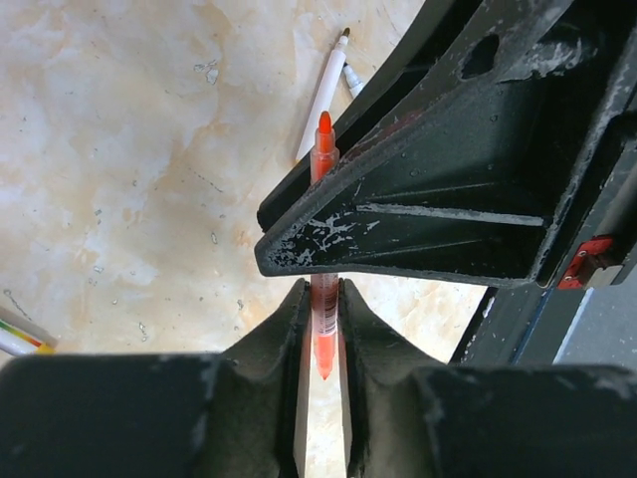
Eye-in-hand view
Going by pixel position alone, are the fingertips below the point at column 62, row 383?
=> No.
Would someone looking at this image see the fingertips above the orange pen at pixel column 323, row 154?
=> No.
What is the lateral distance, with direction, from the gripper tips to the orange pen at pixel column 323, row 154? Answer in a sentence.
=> Centering the tool tip on the orange pen at pixel column 323, row 154 calls for a sideways translation of 0.1 cm left.
